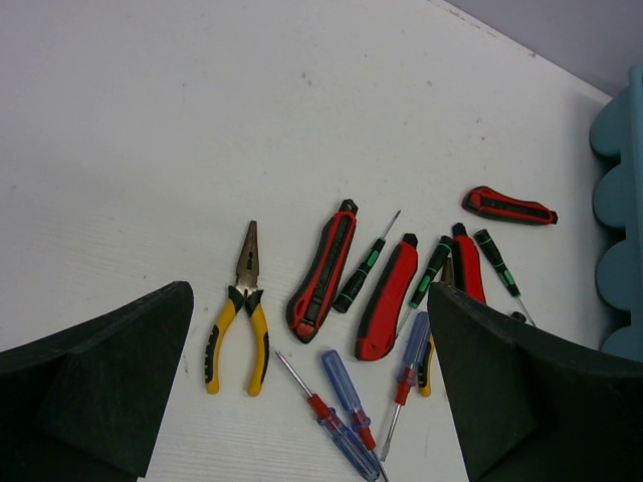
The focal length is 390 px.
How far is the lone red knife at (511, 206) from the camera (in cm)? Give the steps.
True size ≈ 3.2 cm
Edges: (506, 221), (514, 198)
Size in pixels = √((514 − 506)² + (221 − 198)²) = 24 px
Depth = focal length × true size ÷ size in pixels = 390 × 3.2 ÷ 24 = 52.0 cm
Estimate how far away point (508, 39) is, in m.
0.611
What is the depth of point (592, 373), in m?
0.060
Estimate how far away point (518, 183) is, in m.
0.550
